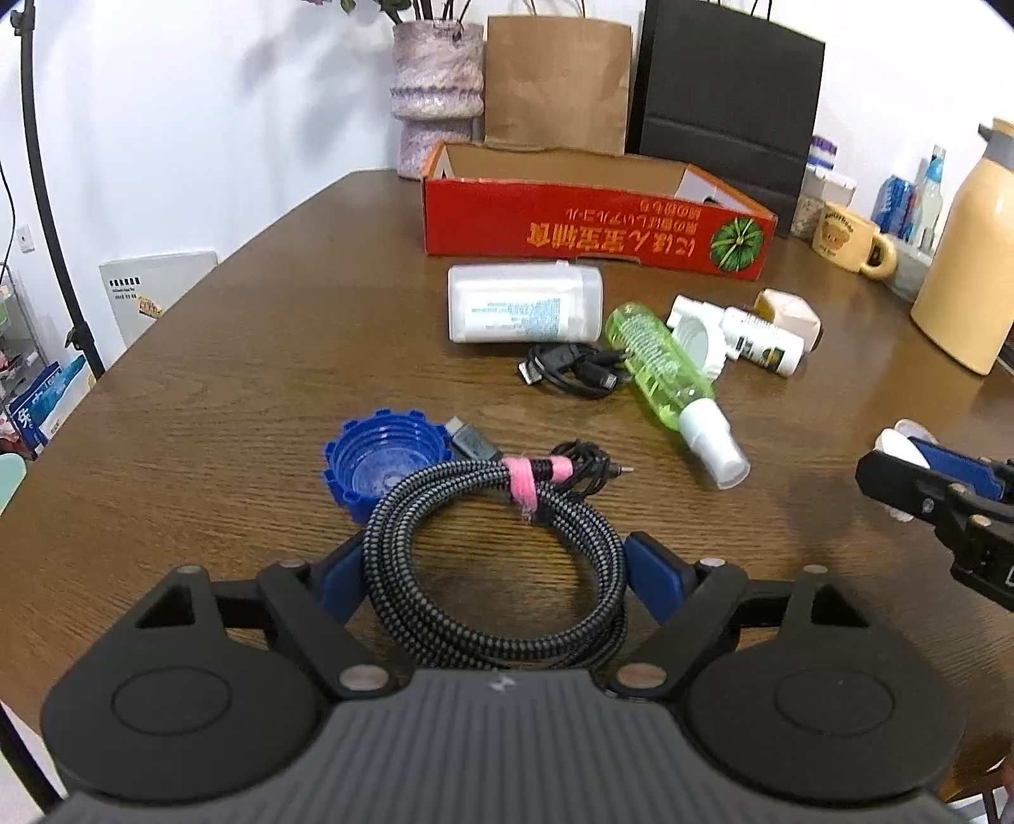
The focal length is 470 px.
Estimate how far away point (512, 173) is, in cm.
54.2
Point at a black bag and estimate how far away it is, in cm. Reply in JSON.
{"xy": [727, 87], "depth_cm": 46.5}
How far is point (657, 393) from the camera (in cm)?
23.5
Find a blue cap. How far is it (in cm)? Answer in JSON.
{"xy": [381, 447], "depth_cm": 19.4}
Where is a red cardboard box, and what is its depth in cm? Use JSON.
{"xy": [491, 201], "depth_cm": 35.5}
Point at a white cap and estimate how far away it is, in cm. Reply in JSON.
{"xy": [705, 430], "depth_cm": 20.7}
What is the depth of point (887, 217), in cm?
58.2
